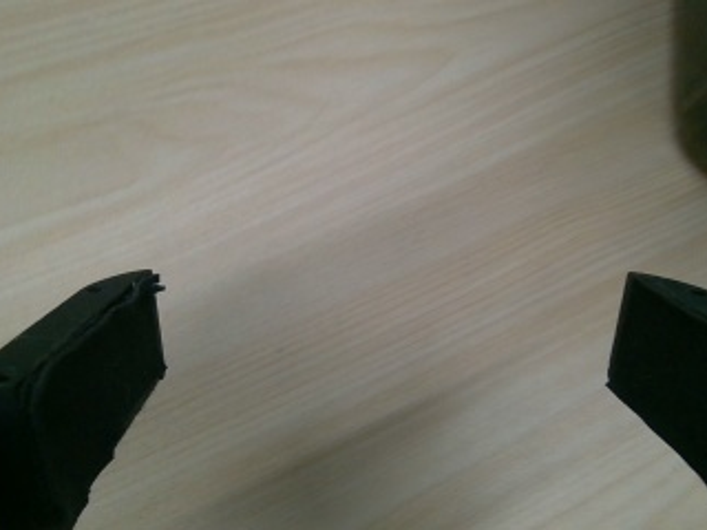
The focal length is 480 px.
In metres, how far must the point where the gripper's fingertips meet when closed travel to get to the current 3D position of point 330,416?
0.05

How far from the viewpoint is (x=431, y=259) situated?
0.16m

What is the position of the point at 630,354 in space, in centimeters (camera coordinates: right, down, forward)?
(5.0, 1.6, 8.8)

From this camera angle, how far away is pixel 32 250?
0.15 meters

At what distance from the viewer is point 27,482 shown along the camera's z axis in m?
0.06

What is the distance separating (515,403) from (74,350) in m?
0.12

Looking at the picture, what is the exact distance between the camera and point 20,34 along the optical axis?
0.581 feet

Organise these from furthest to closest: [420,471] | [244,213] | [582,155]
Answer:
[582,155]
[244,213]
[420,471]

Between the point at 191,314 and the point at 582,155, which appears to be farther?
the point at 582,155

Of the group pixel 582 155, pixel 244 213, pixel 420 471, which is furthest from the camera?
pixel 582 155

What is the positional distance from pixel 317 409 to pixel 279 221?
6.2 cm

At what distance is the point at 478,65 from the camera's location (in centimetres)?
19.3

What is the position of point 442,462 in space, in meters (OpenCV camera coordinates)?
(0.026, 0.058, 0.141)

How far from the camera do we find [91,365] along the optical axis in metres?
0.07

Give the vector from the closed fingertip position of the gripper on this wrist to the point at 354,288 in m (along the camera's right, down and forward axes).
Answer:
(-0.007, 0.000, 0.043)

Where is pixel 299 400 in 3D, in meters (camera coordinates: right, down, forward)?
(-0.016, 0.041, 0.143)

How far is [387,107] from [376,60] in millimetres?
22

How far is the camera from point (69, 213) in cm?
15.6

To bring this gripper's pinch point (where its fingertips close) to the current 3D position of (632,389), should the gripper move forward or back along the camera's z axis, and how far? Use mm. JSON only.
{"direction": "back", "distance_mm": 26}

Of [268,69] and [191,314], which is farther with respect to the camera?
[268,69]

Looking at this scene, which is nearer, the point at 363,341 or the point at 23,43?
the point at 363,341

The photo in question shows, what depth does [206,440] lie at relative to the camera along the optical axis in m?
0.14

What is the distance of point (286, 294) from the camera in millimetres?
154

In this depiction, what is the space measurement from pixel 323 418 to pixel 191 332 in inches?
1.91

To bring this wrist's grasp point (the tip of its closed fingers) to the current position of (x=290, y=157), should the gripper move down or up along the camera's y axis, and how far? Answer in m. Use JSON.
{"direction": "up", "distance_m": 0.046}

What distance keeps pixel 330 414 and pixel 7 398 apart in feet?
0.32
